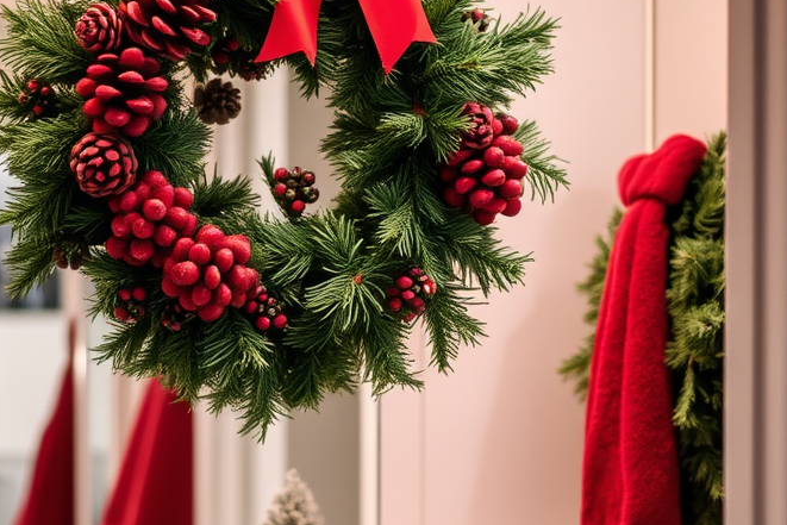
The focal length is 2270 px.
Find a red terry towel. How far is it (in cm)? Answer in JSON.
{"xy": [635, 404], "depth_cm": 176.3}
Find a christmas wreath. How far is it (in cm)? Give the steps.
Position in the image: (175, 85)
Endpoints: (26, 0), (505, 287)
Span in pixels = √((505 − 26)² + (287 − 0)²) = 558 px
Actual span ≈ 39.8 cm
Depth = focal length × actual span / span in pixels = 2270 × 39.8 / 558 = 161.9 cm
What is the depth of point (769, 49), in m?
1.224
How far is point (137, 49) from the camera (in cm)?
155.2
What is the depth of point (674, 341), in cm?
175.1
